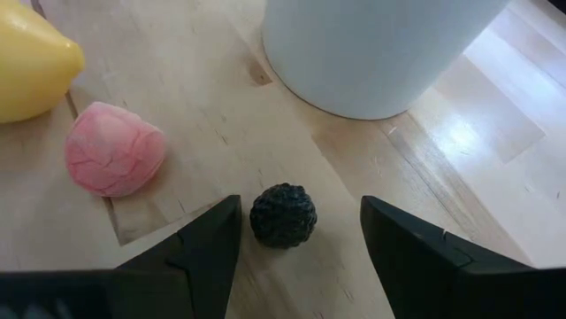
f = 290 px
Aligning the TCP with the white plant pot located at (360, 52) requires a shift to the right.
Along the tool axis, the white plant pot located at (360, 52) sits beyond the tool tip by 2.4 cm.
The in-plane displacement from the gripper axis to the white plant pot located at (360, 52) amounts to 2.0 cm to the right and 5.5 cm up.
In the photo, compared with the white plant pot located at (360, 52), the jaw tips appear lower.
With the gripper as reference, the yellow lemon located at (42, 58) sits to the left.
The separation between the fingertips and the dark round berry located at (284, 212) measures 1.6 cm.
